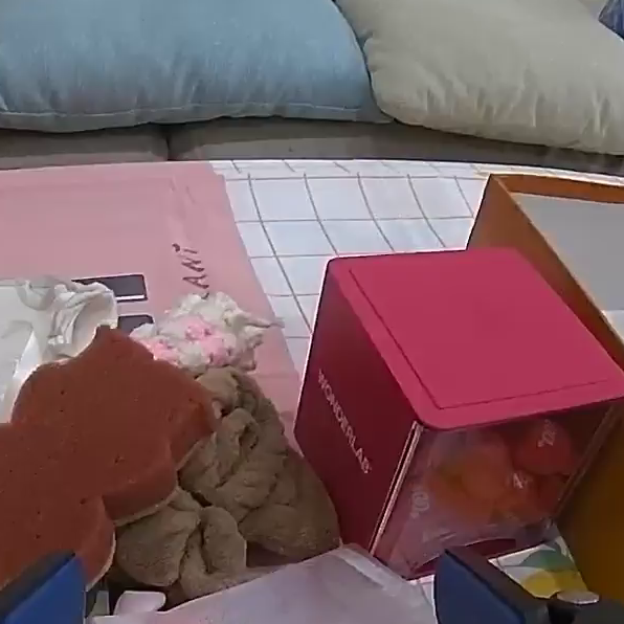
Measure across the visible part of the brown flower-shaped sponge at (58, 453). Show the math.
True span ≈ 6.5 cm
Endpoints: (12, 414), (133, 517)
Apparent span = √((133 - 12)² + (517 - 414)²) = 159 px
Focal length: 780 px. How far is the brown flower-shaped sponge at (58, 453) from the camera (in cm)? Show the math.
Depth = focal length · true span / apparent span = 780 · 6.5 / 159 = 31.9 cm
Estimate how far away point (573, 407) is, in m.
0.322
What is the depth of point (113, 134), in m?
0.719
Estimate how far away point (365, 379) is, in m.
0.347
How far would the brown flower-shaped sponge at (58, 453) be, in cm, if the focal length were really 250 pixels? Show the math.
Depth = focal length · true span / apparent span = 250 · 6.5 / 159 = 10.2 cm
